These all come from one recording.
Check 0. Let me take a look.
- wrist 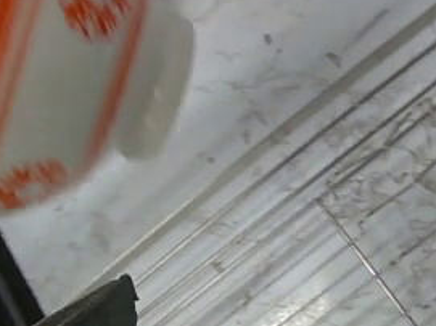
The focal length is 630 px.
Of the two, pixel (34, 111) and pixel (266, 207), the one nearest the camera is pixel (34, 111).
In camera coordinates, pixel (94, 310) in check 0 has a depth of 128 mm.
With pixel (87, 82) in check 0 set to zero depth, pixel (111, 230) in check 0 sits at 357 mm.
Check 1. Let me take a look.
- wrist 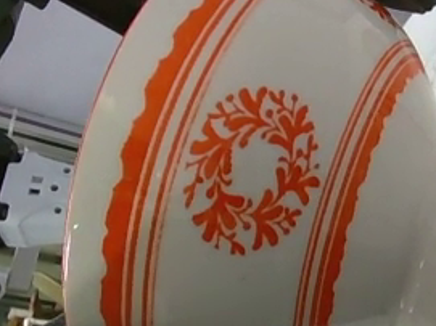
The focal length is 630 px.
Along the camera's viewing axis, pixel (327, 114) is 106 mm out.
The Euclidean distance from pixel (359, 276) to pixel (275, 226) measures 19 mm.
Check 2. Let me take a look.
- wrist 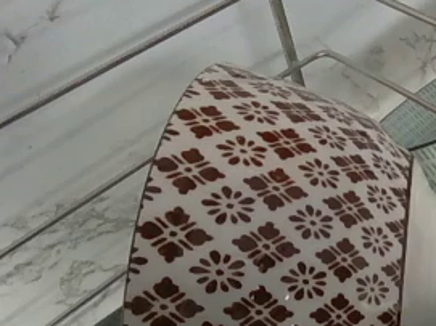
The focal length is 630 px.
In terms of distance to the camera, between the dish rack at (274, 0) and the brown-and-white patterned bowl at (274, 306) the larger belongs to the dish rack.
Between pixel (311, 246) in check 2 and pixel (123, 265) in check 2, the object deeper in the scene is pixel (123, 265) in check 2.
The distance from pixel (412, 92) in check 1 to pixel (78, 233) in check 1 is 67 mm.
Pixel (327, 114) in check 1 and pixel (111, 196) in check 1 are 37 mm apart.
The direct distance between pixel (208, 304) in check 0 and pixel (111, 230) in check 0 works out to 108 mm.
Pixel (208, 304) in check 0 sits 470 mm from the camera.
